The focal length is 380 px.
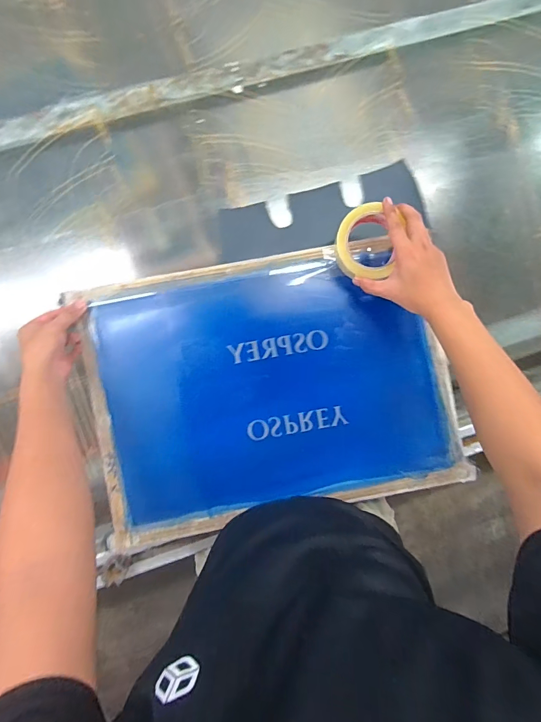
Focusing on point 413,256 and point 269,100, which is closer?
point 413,256

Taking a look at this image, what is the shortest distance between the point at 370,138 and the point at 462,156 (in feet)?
0.56

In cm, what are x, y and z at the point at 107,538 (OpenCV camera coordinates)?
(-24.5, 26.8, 56.7)

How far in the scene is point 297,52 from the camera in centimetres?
61.2

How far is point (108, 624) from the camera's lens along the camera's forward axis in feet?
4.22

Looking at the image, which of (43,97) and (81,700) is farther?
(43,97)

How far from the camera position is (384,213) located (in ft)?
1.73

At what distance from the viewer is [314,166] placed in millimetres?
629

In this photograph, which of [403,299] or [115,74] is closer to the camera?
[403,299]

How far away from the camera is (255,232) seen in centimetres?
63.8

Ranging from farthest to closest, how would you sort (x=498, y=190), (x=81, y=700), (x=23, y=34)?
(x=498, y=190) → (x=23, y=34) → (x=81, y=700)

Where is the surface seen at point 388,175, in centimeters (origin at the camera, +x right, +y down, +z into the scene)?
(20.0, -31.5, 63.6)

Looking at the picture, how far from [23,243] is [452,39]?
0.78 meters

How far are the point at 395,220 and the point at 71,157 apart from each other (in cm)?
49.7

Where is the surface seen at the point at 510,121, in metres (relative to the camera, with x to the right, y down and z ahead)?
(0.414, -0.413, 0.648)

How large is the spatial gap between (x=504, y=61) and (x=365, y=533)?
807 mm

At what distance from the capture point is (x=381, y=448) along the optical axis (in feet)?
1.97

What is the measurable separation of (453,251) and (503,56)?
344 millimetres

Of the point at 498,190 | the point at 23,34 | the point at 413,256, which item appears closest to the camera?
the point at 413,256

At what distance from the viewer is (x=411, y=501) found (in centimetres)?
150.7

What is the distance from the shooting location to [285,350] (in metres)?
0.59

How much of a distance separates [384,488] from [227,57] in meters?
0.73

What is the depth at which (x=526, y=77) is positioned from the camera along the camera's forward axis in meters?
0.64
